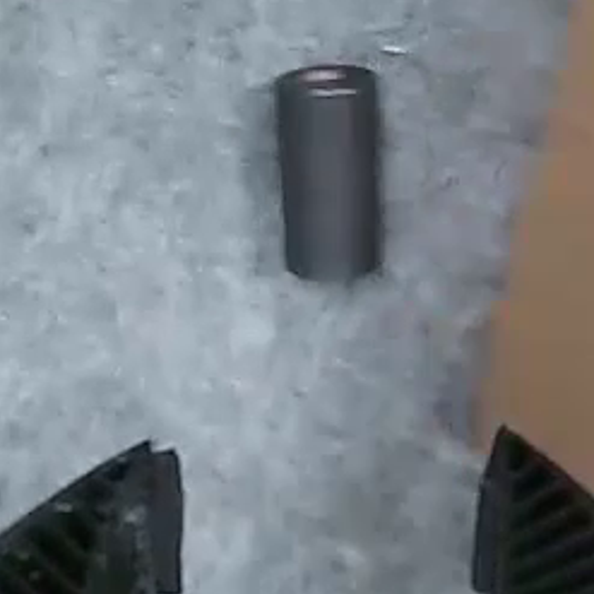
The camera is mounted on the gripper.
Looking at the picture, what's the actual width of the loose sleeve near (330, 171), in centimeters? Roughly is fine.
I'd estimate 2 cm.

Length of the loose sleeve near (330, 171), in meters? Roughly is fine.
0.04 m end to end.

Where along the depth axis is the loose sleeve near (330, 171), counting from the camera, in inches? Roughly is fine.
Maybe 7 in.

